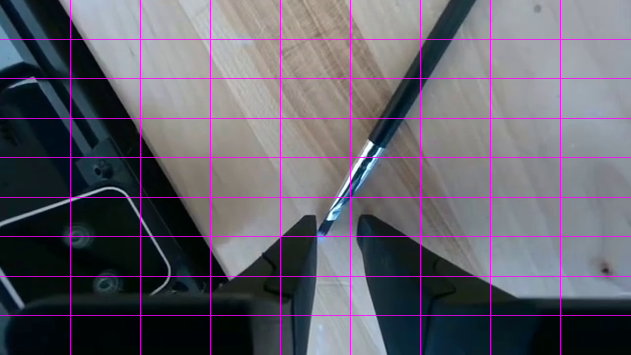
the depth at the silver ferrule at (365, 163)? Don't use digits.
Eight centimetres
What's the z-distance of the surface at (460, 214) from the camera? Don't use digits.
Eight centimetres
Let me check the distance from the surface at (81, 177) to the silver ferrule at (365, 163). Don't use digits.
Nine centimetres
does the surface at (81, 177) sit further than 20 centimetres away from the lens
No
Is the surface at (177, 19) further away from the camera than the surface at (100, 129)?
No
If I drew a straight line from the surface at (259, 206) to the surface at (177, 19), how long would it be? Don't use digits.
Five centimetres
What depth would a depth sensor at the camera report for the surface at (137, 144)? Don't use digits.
Ten centimetres
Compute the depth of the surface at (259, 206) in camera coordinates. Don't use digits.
Nine centimetres
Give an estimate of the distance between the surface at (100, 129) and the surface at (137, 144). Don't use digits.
One centimetre
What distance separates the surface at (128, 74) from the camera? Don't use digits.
Eight centimetres
